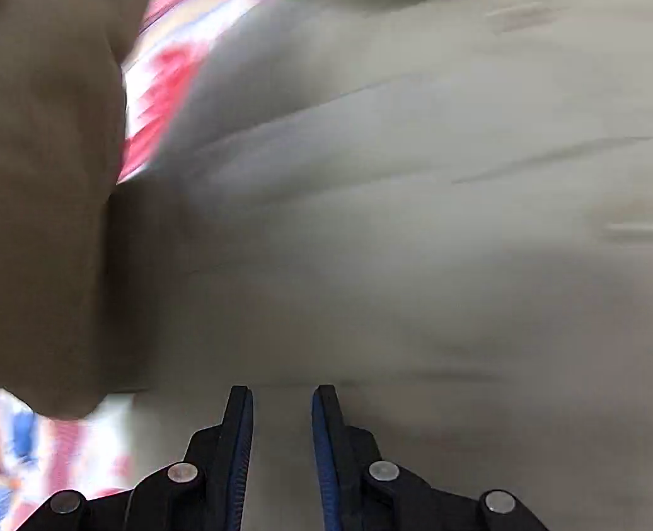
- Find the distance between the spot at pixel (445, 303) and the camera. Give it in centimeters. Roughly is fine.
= 14
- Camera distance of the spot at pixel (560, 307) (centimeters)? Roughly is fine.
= 12
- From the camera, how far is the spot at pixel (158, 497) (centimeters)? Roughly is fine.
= 6
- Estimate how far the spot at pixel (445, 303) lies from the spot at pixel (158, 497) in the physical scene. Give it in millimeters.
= 117
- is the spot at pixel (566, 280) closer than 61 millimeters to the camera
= No.
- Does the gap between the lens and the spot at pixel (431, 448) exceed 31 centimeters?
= No.
